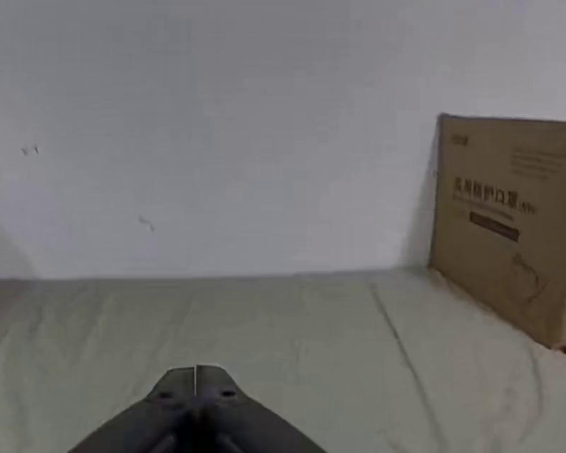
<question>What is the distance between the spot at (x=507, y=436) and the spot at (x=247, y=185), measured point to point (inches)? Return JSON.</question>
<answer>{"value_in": 34.7}</answer>
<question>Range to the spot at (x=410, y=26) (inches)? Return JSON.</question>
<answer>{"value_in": 44.6}</answer>
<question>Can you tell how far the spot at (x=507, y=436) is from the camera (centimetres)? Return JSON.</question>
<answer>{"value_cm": 54.5}</answer>
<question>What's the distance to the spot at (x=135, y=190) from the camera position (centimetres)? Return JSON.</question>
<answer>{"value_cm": 106.7}</answer>
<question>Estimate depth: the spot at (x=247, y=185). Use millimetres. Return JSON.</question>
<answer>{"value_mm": 1138}</answer>
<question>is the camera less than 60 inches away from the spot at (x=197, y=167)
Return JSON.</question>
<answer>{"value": true}</answer>
